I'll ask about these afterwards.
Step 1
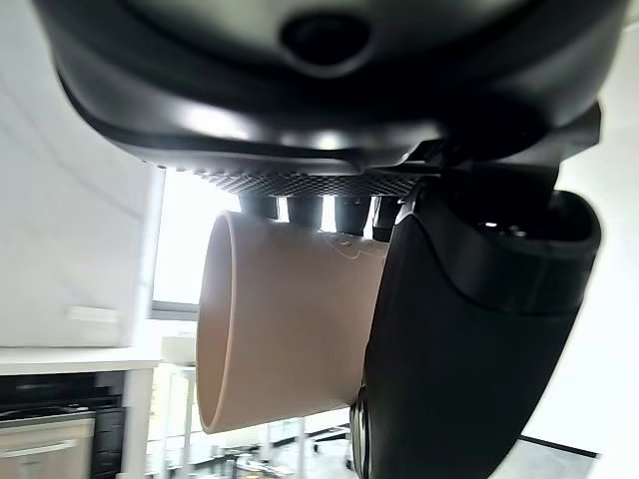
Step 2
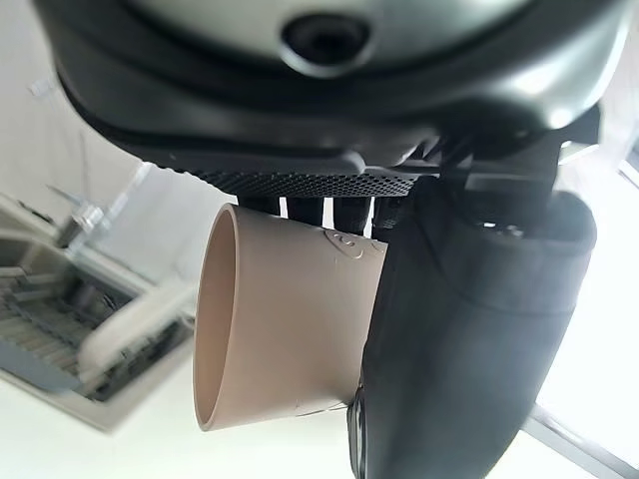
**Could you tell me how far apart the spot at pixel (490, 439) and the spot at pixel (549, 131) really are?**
0.065 meters

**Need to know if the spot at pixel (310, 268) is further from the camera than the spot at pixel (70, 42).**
yes

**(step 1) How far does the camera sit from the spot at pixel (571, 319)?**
0.061 meters

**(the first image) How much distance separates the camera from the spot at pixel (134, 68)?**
0.044 meters

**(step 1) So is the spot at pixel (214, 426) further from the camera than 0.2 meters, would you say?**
no

